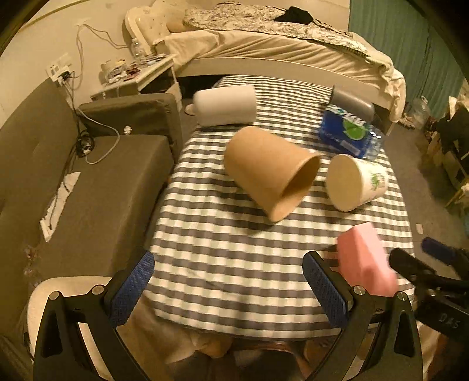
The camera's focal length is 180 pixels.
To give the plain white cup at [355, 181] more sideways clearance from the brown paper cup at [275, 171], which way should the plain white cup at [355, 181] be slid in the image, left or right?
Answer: right
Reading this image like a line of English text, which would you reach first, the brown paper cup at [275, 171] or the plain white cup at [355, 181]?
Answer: the brown paper cup
